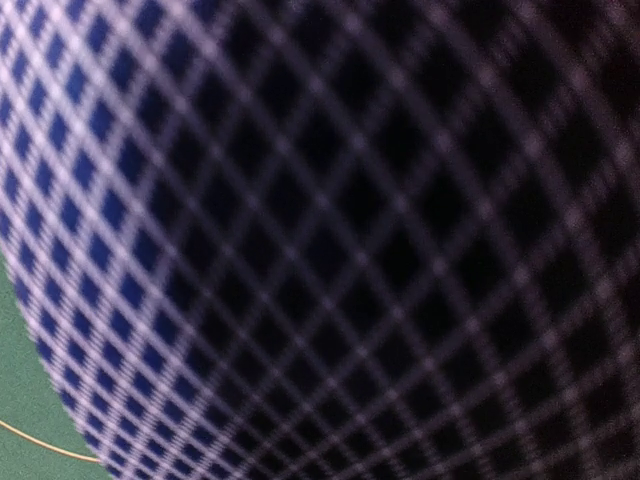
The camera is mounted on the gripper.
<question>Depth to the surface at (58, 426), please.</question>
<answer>10.4 cm</answer>
